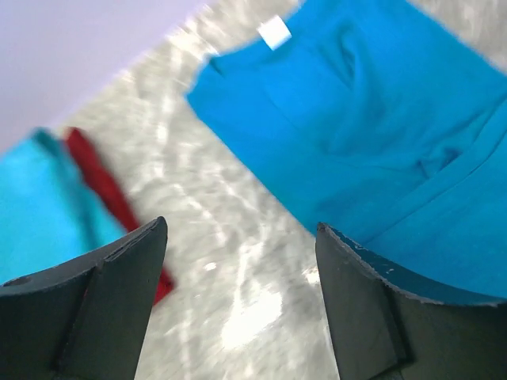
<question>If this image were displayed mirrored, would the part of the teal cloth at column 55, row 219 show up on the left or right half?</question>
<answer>right</answer>
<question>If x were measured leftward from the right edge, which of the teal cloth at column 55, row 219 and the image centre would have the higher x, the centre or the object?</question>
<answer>the object</answer>
